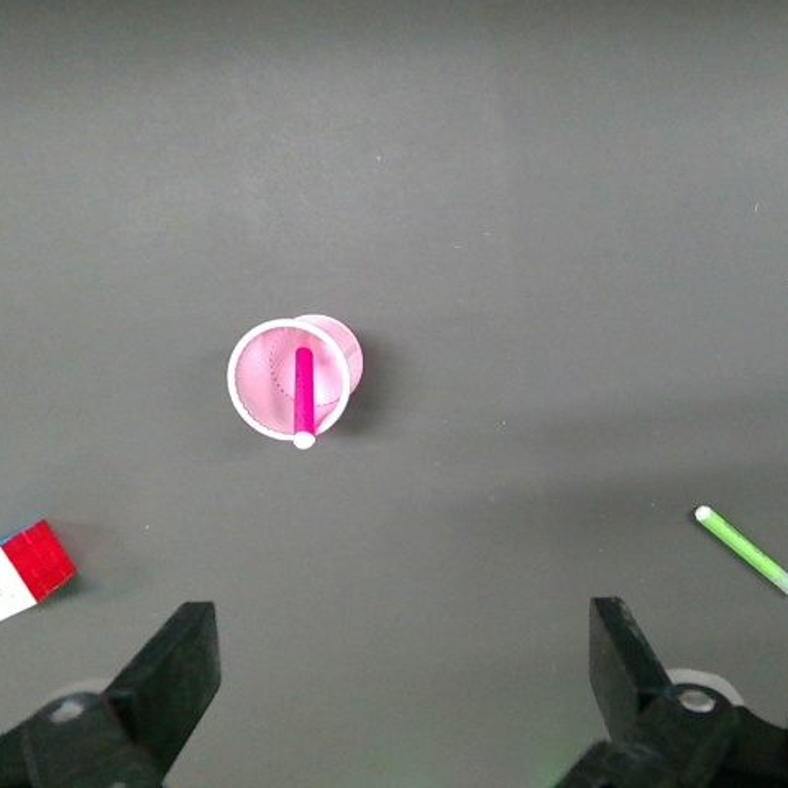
Lining the jaws up with the pink marker at (304,435) requires a translation of 0.092 m left and 0.012 m up.
Lining the jaws up with the pink cup requires a translation of 0.141 m left and 0.053 m up.
The pink marker at (304,435) lies ahead of the gripper tips, along the gripper axis, by 0.294 m.
Measured along the approach axis, the fingertips are short of the pink cup by 0.361 m.
